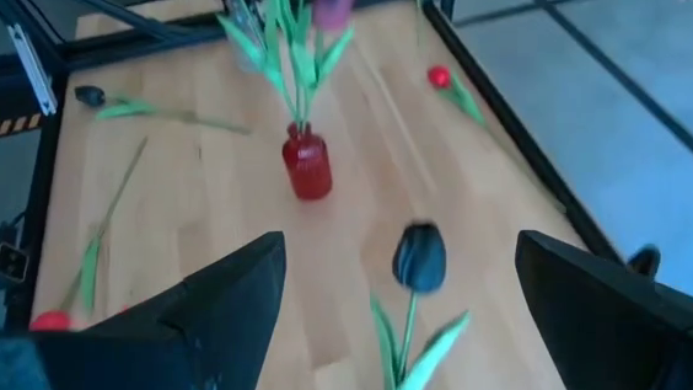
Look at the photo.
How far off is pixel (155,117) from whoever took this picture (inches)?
approx. 27.6 inches
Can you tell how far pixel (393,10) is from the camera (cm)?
approx. 82.1 centimetres
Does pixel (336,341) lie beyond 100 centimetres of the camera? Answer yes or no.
no
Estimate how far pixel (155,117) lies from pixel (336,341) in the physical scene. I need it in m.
approx. 0.502 metres
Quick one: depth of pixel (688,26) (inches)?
approx. 76.6 inches
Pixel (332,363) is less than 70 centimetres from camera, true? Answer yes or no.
yes
